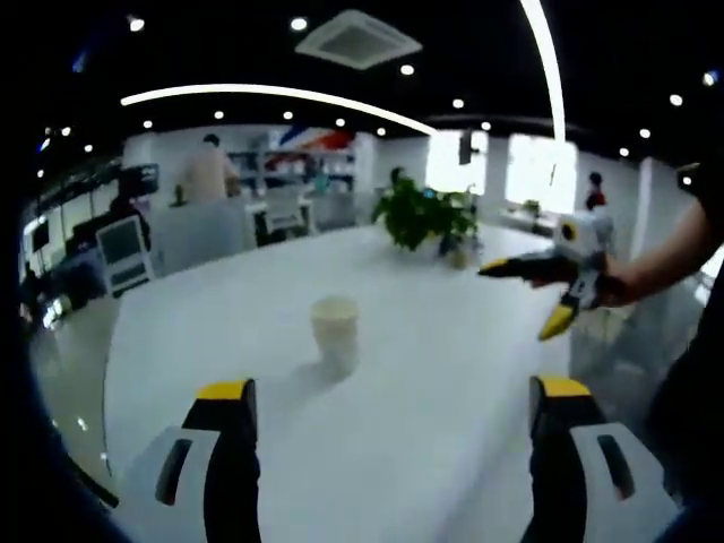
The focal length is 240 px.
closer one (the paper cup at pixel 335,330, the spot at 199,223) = The paper cup at pixel 335,330
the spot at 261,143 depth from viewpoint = 13.3 ft
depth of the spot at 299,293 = 2.0 ft
